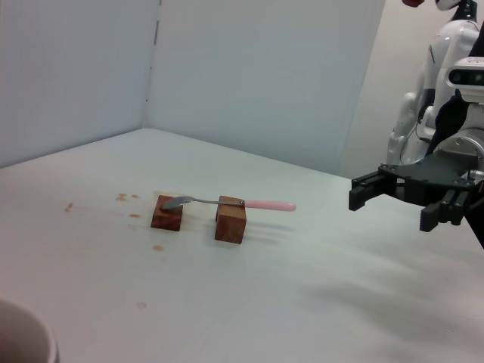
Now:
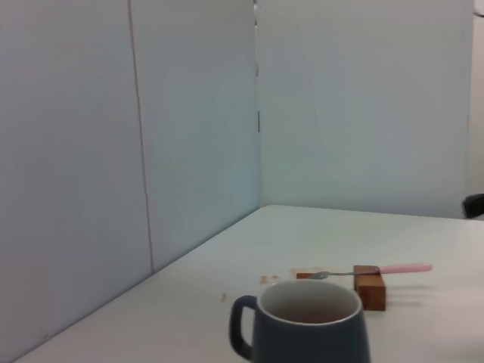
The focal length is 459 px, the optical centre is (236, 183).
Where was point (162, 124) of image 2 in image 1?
out of view
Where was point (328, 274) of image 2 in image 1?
[191, 200]
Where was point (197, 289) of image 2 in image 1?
[40, 194]
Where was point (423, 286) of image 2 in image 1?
[283, 227]
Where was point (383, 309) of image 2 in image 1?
[239, 242]
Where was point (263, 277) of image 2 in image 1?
[121, 195]
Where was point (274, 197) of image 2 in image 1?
[158, 121]
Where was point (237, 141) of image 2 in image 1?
[126, 46]
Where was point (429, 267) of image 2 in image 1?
[293, 207]
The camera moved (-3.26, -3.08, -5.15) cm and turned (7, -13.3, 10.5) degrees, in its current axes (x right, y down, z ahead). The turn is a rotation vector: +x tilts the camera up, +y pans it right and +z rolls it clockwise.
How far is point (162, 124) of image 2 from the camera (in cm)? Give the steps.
In image 1: out of view, so can't triangulate
Estimated depth ≈ 67.4 cm
